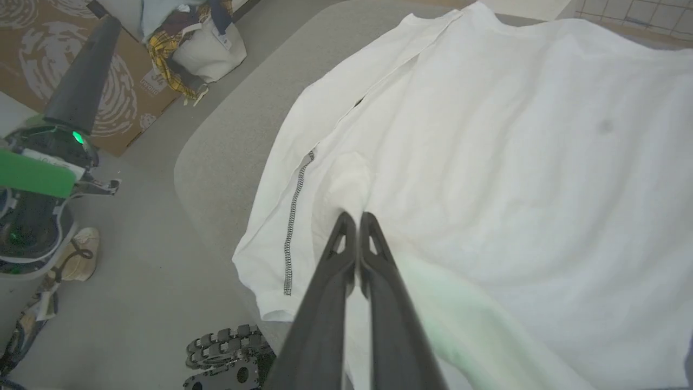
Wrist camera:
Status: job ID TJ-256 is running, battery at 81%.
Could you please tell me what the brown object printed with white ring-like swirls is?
A cardboard box
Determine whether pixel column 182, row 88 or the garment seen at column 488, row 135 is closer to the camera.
the garment seen at column 488, row 135
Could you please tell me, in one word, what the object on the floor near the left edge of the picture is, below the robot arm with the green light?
Shoe
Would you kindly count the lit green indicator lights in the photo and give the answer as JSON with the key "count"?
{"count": 1}
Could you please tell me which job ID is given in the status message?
The job ID is TJ-256.
